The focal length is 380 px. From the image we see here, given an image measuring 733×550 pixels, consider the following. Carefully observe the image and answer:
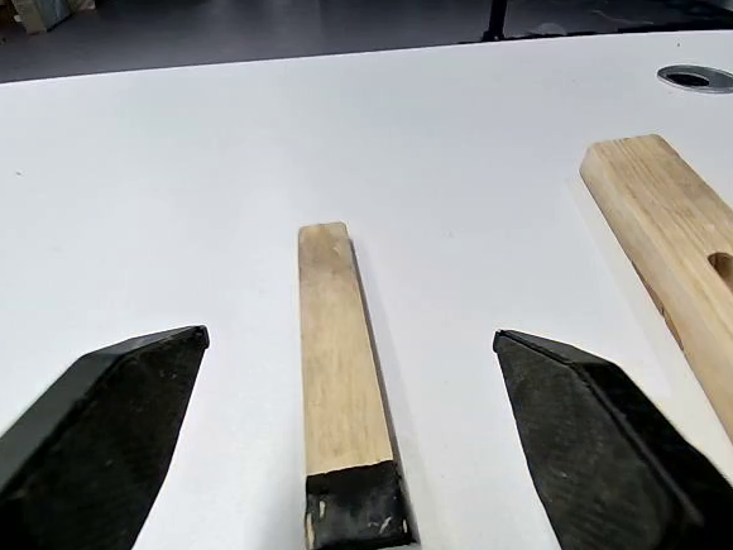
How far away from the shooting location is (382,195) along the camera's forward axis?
22.6cm

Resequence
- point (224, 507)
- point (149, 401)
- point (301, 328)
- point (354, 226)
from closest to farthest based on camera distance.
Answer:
point (149, 401), point (224, 507), point (301, 328), point (354, 226)

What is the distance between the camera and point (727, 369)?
119 millimetres

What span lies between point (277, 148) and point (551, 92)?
212 millimetres

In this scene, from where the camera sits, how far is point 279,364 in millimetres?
147

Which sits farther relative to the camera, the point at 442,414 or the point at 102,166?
the point at 102,166

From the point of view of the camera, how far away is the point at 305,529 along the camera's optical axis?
0.326ft

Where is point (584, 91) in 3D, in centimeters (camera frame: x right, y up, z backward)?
(16.5, 13.8, -30.7)

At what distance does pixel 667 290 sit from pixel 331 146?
0.689 feet

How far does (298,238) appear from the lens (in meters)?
0.18

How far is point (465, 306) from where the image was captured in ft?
0.53

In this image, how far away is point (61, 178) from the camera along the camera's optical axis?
26.6cm

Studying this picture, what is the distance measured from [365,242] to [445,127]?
0.442 feet

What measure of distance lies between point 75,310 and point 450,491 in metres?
0.18

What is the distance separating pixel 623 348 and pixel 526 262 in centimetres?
5.4

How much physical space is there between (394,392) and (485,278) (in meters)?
0.07

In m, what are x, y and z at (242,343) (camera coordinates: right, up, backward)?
(-0.051, -0.028, -0.155)

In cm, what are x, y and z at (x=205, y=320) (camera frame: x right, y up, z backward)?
(-7.1, -2.0, -16.6)

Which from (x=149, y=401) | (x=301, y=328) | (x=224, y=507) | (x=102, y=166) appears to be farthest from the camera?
(x=102, y=166)

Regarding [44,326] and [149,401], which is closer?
[149,401]

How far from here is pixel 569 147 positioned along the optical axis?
25.0 cm

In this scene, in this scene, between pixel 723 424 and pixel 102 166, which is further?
pixel 102 166

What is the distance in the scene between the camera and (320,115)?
30.9 centimetres
